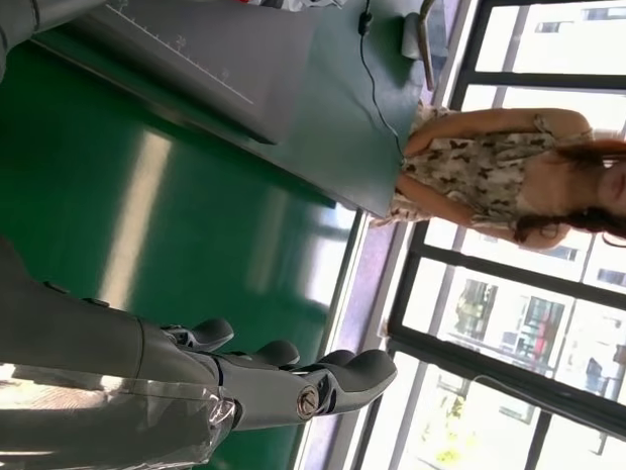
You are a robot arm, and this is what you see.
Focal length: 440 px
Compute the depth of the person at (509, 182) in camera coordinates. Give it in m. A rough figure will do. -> 1.1 m
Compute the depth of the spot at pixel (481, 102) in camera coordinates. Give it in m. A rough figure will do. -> 3.0 m
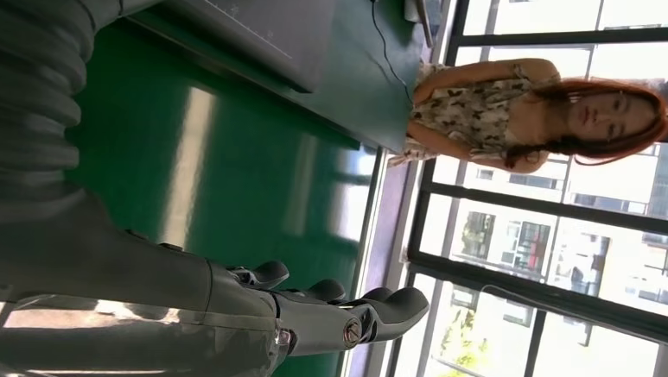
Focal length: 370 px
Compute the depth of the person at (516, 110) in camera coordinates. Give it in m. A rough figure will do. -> 1.1 m
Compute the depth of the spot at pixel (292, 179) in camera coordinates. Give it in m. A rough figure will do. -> 0.5 m
